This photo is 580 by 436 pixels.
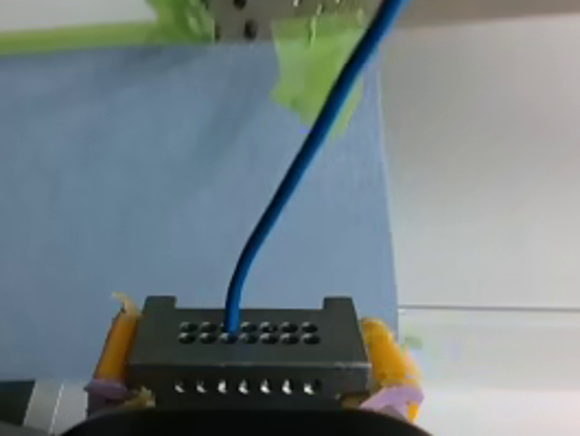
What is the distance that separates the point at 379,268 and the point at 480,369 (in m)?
0.344

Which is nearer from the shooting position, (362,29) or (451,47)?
(362,29)

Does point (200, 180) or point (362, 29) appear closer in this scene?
point (362, 29)

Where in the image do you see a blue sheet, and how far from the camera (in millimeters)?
(47, 202), 717 millimeters

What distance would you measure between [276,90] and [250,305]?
0.368 m

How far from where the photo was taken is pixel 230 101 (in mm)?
636

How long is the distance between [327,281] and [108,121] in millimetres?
317

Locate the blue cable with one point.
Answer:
[311, 143]

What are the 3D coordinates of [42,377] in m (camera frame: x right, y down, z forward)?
(-0.356, 0.230, 0.922)

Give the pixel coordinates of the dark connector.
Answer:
(250, 362)

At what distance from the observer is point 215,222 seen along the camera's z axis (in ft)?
2.423

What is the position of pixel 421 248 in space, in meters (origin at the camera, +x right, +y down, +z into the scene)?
(0.168, 0.040, 0.862)

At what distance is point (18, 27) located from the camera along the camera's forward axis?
0.538 meters

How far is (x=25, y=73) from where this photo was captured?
609 millimetres

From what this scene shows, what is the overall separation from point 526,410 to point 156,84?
0.757m

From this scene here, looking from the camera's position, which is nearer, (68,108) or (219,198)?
(68,108)

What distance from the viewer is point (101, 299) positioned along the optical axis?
0.816m

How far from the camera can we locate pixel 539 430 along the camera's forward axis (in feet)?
3.318

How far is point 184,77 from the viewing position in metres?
0.619

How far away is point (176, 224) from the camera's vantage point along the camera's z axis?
0.740 meters
